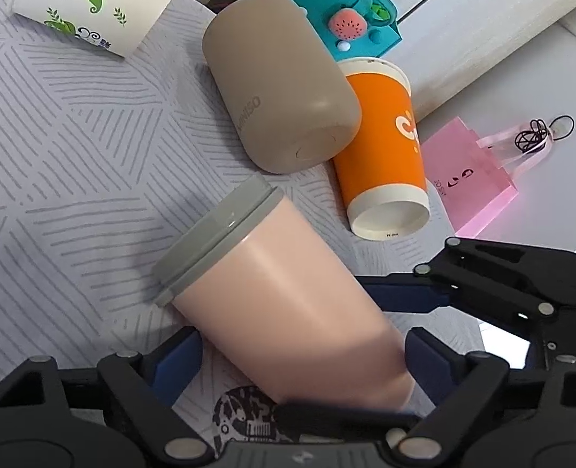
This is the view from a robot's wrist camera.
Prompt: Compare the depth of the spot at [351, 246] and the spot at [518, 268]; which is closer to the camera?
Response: the spot at [518, 268]

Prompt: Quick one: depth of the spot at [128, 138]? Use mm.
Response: 182 mm

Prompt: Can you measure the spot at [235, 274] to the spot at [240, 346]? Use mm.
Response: 29 mm

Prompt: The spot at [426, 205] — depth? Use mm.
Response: 259 mm

